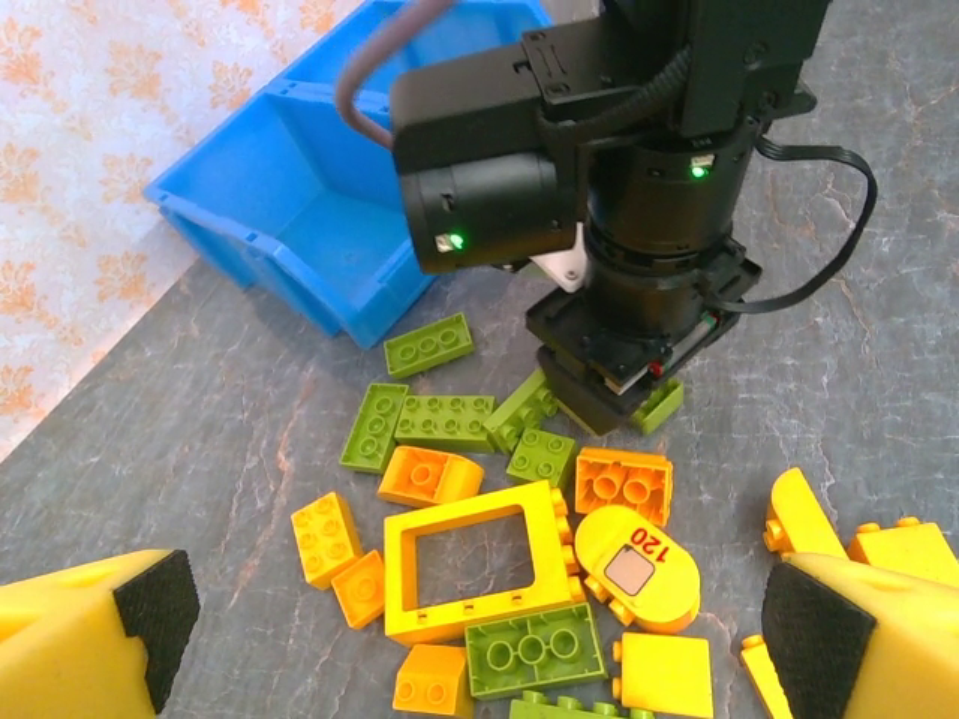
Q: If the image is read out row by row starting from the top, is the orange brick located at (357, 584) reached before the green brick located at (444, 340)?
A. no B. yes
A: A
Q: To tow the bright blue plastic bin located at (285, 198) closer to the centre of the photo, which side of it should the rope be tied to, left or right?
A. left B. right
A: B
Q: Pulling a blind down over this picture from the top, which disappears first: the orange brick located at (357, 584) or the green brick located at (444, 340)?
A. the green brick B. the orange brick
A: A
